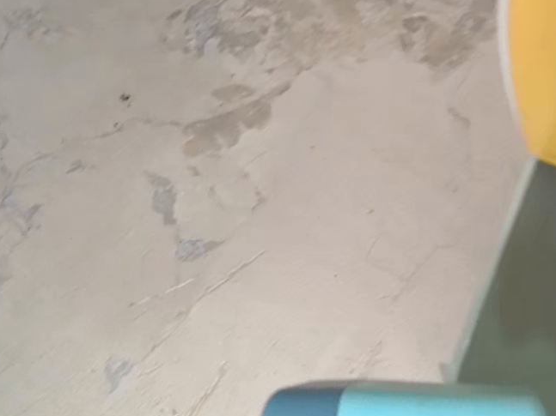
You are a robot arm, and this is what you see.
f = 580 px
Measured in 3D, the distance from point [476, 17] to point [134, 275] is 24.0 centimetres.
From the viewpoint of this photo, point [162, 307] is 33.4 centimetres away.
Between point [156, 193] and point [299, 334], the greater distance from the camera belongs to point [156, 193].
From the viewpoint of this photo, point [134, 275] is 35.1 centimetres away.
Of point [192, 117] and point [476, 17], the camera is farther from point [192, 117].
Point [26, 297] has a depth from the camera of 37.6 centimetres.
